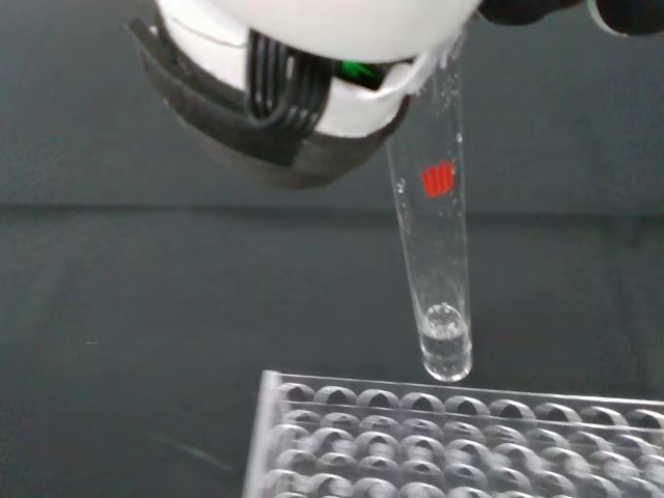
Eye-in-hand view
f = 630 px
Has pixel [597, 305] got more than 30 inches of space between it and the camera? Write 1 for yes and 0 for no. 0
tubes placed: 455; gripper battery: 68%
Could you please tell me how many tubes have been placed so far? 455 tubes
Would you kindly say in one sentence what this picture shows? A clear test tube with a red mark is held upright by a gripper near a transparent rack against a dark background.
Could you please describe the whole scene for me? A white and black gripper reaches in from the top of the view, next to a clear test tube with a red mark and a little clear liquid at the bottom. Below it is a transparent rack with rows of round holes. The background is a plain dark surface.
need distance pixel [382, 269] to the rack seen at [457, 441] approximately 6 inches
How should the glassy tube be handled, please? Gently, and kept upright.
